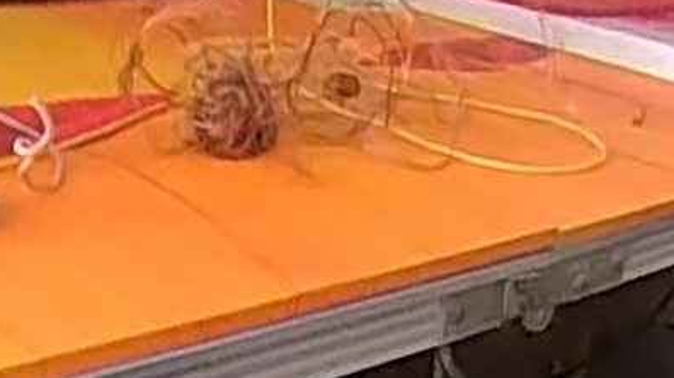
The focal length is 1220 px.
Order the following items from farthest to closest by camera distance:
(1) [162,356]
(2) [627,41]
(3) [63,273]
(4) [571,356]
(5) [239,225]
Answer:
1. (4) [571,356]
2. (2) [627,41]
3. (5) [239,225]
4. (3) [63,273]
5. (1) [162,356]

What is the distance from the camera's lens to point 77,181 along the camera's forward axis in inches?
21.62

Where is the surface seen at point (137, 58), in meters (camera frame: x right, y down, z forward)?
(-0.106, -0.069, 0.651)

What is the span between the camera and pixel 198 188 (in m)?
0.553

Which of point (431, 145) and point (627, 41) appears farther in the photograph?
point (627, 41)

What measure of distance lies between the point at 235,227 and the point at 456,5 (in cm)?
37.1

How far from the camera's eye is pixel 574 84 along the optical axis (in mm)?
791

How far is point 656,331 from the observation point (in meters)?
1.321

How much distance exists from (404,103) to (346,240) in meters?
0.190

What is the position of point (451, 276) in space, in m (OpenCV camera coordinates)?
(0.046, 0.035, 0.494)

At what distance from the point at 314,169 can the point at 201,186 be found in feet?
0.187

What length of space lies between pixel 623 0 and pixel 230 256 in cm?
44.3

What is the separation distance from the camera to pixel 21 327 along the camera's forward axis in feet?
1.348

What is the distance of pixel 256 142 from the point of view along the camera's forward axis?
60.9cm

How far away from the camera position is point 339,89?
0.704 m

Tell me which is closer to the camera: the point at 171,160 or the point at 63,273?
the point at 63,273

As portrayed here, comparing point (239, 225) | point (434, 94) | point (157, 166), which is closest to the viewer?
point (239, 225)

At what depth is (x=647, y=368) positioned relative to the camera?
135.1cm

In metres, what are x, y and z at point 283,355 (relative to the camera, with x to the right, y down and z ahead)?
(-0.020, 0.062, 0.452)

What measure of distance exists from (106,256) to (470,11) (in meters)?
0.433

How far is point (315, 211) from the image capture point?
0.532 meters

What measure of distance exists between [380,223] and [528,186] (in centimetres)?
9.6

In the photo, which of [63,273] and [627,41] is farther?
[627,41]
